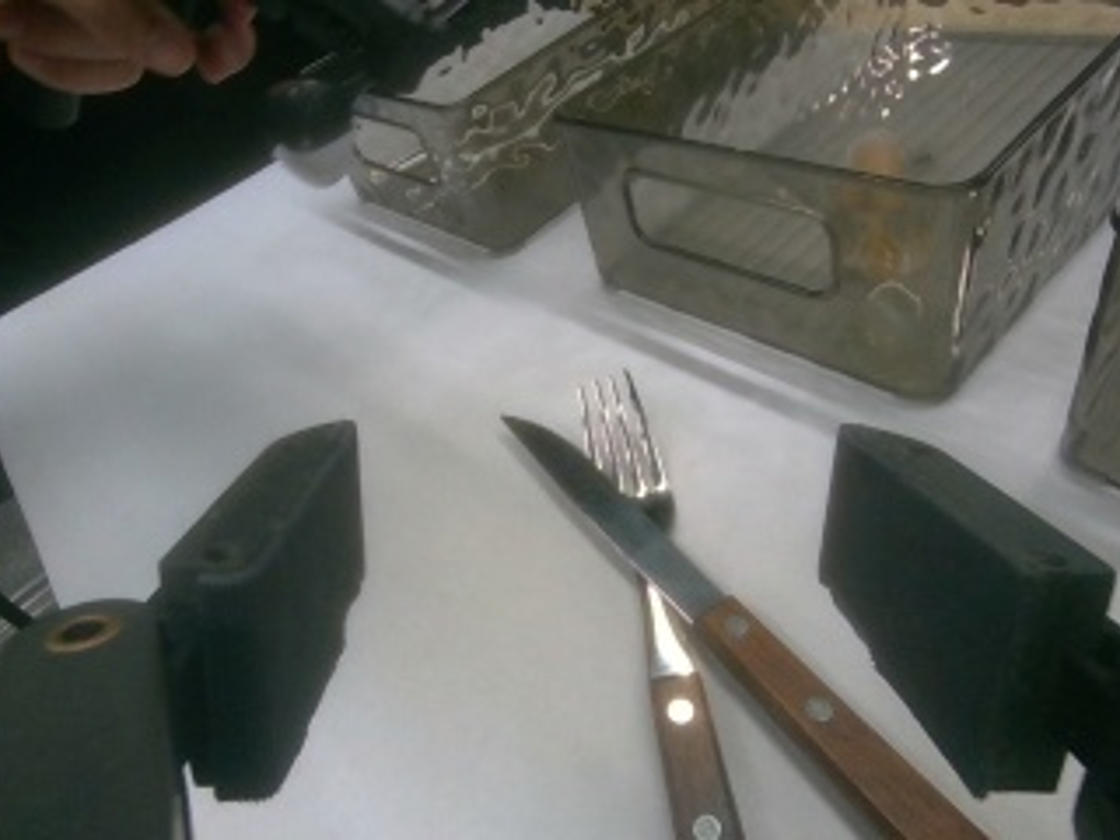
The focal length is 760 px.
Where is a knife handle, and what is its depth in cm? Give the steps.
Position in the image: (810, 726)
Endpoints: (812, 755), (852, 715)
Size in pixels = √((852 − 812)² + (755 − 715)²) = 57 px
Physical size ≈ 1.3 cm
Distance = focal length × physical size / size in pixels = 760 × 1.3 / 57 = 17.3 cm
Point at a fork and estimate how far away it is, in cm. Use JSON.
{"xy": [621, 446], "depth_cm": 26.1}
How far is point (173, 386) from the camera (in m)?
0.37
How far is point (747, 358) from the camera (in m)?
0.27
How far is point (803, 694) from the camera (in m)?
0.17
